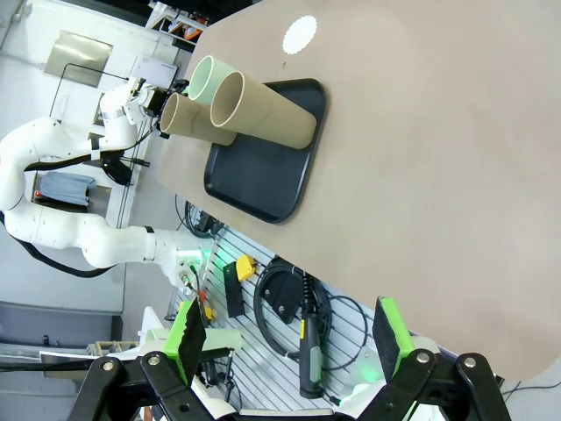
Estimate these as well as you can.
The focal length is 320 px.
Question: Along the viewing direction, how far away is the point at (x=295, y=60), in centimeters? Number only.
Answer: 57

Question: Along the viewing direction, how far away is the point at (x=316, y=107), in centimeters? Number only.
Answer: 51

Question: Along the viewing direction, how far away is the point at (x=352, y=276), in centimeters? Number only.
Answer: 42

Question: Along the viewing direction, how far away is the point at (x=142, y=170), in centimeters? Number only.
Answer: 413

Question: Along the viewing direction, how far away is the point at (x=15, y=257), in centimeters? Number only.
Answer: 318

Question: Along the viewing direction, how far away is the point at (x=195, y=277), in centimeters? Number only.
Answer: 96

